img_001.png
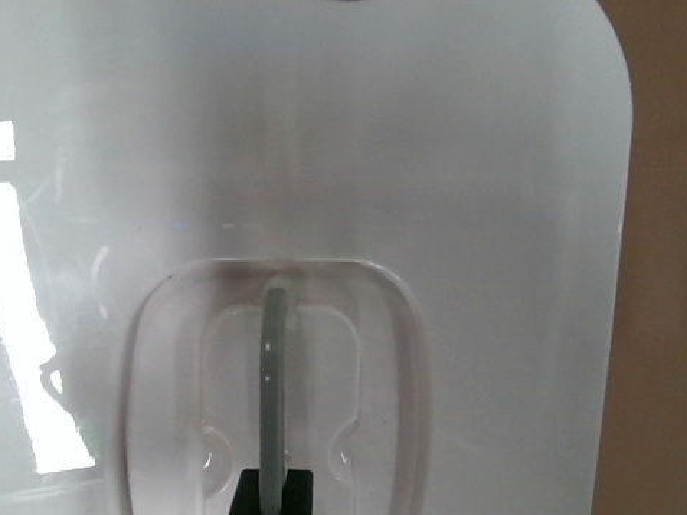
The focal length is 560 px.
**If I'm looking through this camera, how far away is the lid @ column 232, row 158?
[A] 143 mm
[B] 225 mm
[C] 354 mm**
B

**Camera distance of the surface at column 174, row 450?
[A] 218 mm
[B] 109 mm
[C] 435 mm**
A

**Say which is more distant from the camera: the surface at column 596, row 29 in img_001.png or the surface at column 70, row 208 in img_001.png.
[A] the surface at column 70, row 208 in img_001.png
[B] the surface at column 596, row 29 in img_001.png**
B

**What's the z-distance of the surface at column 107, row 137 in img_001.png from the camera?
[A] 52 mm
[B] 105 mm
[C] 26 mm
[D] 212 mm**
D

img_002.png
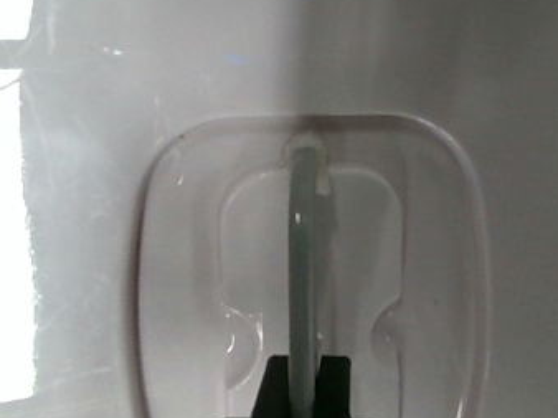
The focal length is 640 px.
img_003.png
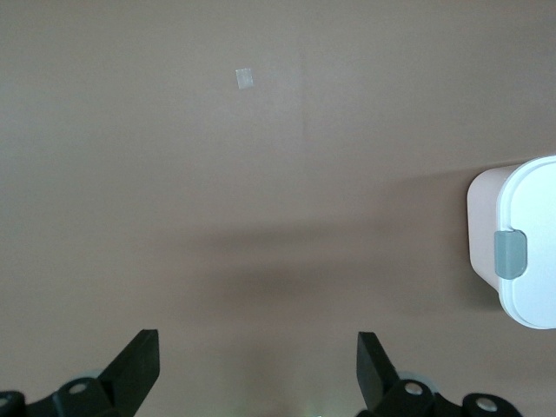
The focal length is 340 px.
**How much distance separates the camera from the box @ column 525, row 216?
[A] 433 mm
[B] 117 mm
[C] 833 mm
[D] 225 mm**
A

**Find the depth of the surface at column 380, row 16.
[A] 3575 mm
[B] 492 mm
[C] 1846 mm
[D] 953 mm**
B

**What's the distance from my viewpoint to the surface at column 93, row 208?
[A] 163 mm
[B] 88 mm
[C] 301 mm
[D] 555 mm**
D

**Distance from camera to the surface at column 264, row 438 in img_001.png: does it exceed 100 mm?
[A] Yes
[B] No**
A

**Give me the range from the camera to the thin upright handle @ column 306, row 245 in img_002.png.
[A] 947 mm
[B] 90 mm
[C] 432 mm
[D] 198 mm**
D

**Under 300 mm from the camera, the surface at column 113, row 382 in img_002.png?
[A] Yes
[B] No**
A

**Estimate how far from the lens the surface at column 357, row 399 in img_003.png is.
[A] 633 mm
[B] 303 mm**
A

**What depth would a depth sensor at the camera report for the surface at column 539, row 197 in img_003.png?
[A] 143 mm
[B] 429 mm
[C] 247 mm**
B

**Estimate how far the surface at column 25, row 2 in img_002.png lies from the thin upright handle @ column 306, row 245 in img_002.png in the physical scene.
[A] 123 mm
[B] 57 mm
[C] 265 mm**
A

